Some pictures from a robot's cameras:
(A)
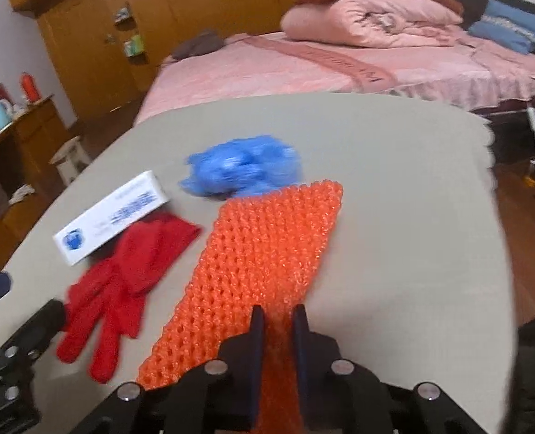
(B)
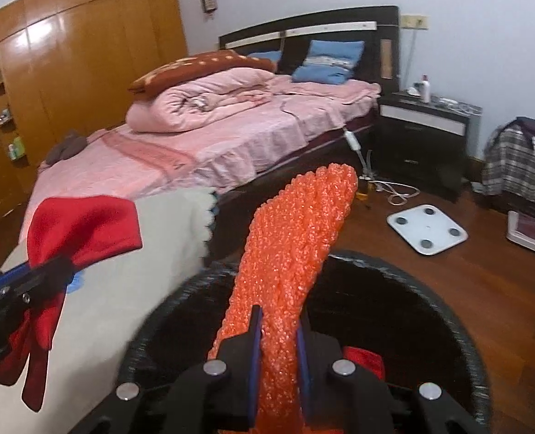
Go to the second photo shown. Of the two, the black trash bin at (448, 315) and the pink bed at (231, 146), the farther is the pink bed.
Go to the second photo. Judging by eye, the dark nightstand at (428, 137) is 116 cm from the camera.
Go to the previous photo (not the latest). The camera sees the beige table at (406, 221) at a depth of 19 cm.
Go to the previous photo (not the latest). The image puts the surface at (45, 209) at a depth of 155 cm.
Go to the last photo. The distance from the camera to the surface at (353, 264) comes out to 29 cm.
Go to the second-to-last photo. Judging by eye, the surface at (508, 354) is 10 cm from the camera.
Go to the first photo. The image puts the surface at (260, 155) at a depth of 23 cm.
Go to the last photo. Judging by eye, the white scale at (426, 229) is 105 cm from the camera.
